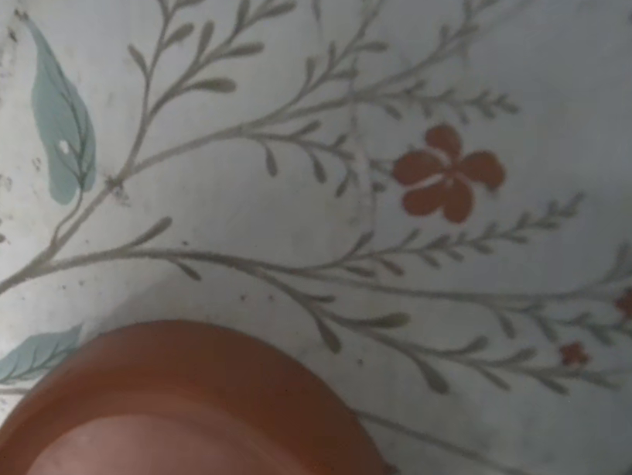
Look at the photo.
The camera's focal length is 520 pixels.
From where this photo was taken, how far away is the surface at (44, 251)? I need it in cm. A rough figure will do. 10 cm.
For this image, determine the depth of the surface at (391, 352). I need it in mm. 96 mm.
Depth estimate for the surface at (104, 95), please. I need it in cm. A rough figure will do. 9 cm.
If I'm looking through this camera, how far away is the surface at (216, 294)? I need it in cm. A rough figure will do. 10 cm.
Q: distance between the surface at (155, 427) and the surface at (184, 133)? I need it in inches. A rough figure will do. 2 in.
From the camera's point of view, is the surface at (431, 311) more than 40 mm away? Yes.
